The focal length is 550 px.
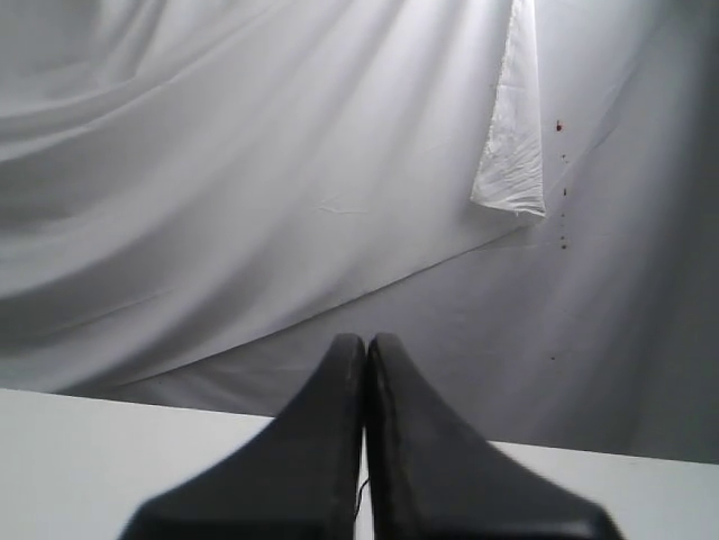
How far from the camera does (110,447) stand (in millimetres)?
744

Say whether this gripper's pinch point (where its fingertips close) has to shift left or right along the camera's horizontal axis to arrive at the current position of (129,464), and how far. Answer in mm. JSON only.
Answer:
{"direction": "left", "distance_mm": 290}

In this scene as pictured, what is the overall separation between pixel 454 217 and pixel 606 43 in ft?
1.44

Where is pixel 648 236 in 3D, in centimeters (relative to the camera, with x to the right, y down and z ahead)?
(59.0, -2.2, 113.7)

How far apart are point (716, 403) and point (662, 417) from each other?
109mm

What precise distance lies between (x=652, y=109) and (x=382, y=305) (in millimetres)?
681

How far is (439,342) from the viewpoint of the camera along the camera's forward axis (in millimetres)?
1283

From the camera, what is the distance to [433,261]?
1.23m

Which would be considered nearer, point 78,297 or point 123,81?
point 123,81

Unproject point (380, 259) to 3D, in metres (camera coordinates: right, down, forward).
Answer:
(0.049, 0.027, 1.247)

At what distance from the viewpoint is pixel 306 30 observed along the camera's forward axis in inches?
45.33

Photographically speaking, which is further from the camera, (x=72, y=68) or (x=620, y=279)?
(x=72, y=68)

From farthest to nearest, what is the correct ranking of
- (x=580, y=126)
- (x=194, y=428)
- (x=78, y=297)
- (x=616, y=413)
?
(x=78, y=297) > (x=616, y=413) > (x=580, y=126) > (x=194, y=428)

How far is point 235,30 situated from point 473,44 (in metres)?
0.50

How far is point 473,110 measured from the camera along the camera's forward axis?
1.12m

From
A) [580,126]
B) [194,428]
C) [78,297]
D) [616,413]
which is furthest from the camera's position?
[78,297]

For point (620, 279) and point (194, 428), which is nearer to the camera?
point (194, 428)

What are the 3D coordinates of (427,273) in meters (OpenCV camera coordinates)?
(0.155, 0.060, 1.248)

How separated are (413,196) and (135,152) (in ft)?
2.17

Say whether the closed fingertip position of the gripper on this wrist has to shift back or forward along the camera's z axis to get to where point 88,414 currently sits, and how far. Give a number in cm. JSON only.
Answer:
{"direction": "forward", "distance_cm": 71.8}

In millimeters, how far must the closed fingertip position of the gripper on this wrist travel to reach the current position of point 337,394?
34

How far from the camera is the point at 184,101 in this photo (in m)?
1.24

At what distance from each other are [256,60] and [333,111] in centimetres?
19.7

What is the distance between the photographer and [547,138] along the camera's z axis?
1.12 metres

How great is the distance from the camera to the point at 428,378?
130.8 centimetres

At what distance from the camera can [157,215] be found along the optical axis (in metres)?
1.32

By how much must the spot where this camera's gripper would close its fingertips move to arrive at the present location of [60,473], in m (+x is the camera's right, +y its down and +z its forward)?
(-0.370, 0.244, 0.569)
